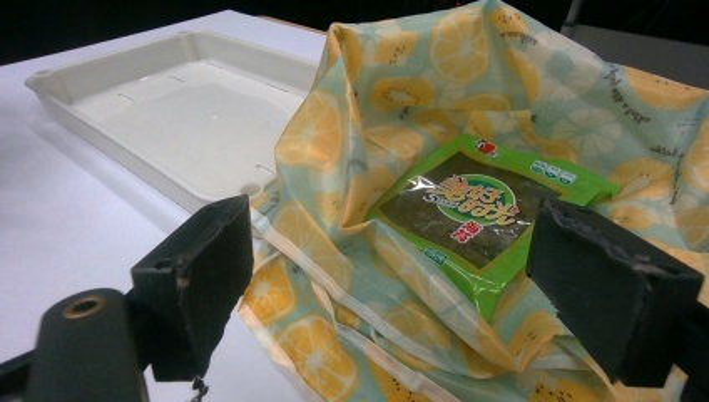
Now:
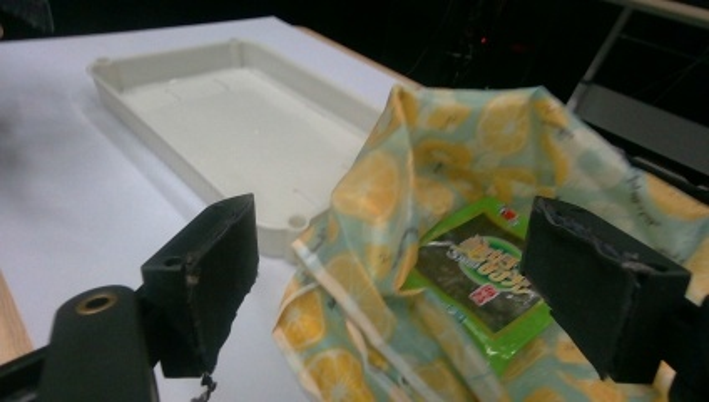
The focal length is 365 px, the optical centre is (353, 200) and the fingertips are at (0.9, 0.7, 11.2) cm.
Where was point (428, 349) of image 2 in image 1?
[394, 290]
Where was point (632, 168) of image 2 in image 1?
[608, 62]
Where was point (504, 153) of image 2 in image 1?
[467, 79]
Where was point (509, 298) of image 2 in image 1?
[495, 231]
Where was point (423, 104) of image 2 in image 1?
[366, 38]
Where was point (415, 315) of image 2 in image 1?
[375, 257]
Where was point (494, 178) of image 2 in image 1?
[469, 116]
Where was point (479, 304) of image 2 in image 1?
[461, 242]
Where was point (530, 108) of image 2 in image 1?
[486, 21]
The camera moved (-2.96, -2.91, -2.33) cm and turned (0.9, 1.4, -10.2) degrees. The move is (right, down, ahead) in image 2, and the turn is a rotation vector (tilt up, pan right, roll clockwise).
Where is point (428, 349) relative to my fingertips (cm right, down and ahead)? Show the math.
In image 1: (394, 290)
Lens distortion: small
With the camera's turn undone = (394, 290) rotated by (-0.9, -1.4, 10.2) degrees = (368, 301)
Disparity in x = 368 - 428 = -60 px
Pixels from centre = 368 - 353 = 15 px
Depth = (focal length * move right - pixels from centre * move ahead) / disparity = (365 * (-2.96) - 15 * (-2.33)) / (-60) = (-1080.4 - (-34.95)) / (-60) = -1045.45 / (-60) = 17.4 cm
Right of the camera = (x - centre x) * depth / focal length = (428 - 353) * 17.4 / 365 = 3.6 cm
Down from the camera = (y - centre y) * depth / focal length = (349 - 200) * 17.4 / 365 = 7.1 cm
Offset = (right, down, depth) - fingertips = (3.6, 7.1, 17.4) - (0.9, 0.7, 11.2) = (2.7, 6.4, 6.2) cm
Would closing now pinch that exact spot? no
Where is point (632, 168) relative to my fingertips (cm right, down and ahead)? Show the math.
In image 1: (608, 62)
Lens distortion: small
With the camera's turn undone = (608, 62) rotated by (-0.9, -1.4, 10.2) degrees = (613, 116)
Disparity in y = 116 - 168 = -52 px
Pixels from centre = 116 - 200 = -84 px
Depth = (focal length * move down - pixels from centre * move ahead) / disparity = (365 * (-2.91) - (-84) * (-2.33)) / (-52) = (-1062.15 - 195.72) / (-52) = -1257.87 / (-52) = 24.2 cm
Right of the camera: about 18.7 cm
Down from the camera: about -2.2 cm
Offset = (right, down, depth) - fingertips = (18.7, -2.2, 24.2) - (0.9, 0.7, 11.2) = (17.8, -2.9, 13.0) cm
Would closing now pinch that exact spot? no
